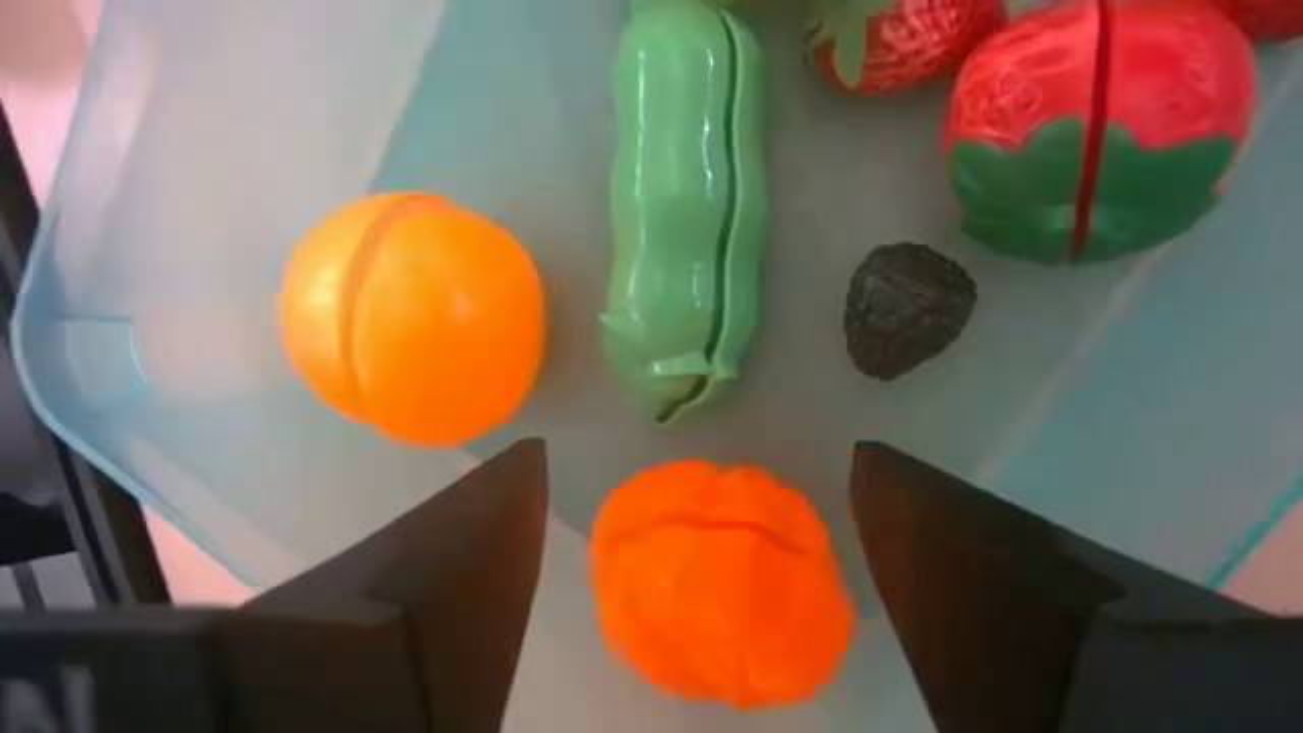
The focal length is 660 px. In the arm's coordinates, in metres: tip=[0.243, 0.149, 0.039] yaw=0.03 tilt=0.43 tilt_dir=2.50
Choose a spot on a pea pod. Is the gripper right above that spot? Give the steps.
Pea pod: pixel (683, 204)
Spot straight below the gripper: (763, 423)
Error right in the picture ~ -0.012 m
Error up in the picture ~ 0.047 m
Picture right, in the arm's axes = (cos(yaw), sin(yaw)) = (cos(0.03), sin(0.03)) = (1.000, 0.030)
Picture up, in the arm's axes = (-sin(yaw), cos(yaw)) = (-0.030, 1.000)
Move = error right * picture right + error up * picture up = -0.012 * (1.000, 0.030) + 0.047 * (-0.030, 1.000) = (-0.013, 0.047) m
New position = tip + move = (0.243, 0.149) + (-0.013, 0.047) = (0.230, 0.196) m
Length of the move = sqrt((-0.013)**2 + 0.047**2) = 0.049 m
Lined up (within 0.02 m)? 0.049 >= 0.02, so no
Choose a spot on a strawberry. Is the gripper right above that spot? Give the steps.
Strawberry: pixel (894, 41)
Spot straight below the gripper: (763, 423)
Error right in the picture ~ 0.026 m
Error up in the picture ~ 0.075 m
Picture right, in the arm's axes = (cos(yaw), sin(yaw)) = (cos(0.03), sin(0.03)) = (1.000, 0.030)
Picture up, in the arm's axes = (-sin(yaw), cos(yaw)) = (-0.030, 1.000)
Move = error right * picture right + error up * picture up = 0.026 * (1.000, 0.030) + 0.075 * (-0.030, 1.000) = (0.024, 0.076) m
New position = tip + move = (0.243, 0.149) + (0.024, 0.076) = (0.267, 0.225) m
Length of the move = sqrt(0.024**2 + 0.076**2) = 0.080 m
Lined up (within 0.02 m)? 0.080 >= 0.02, so no
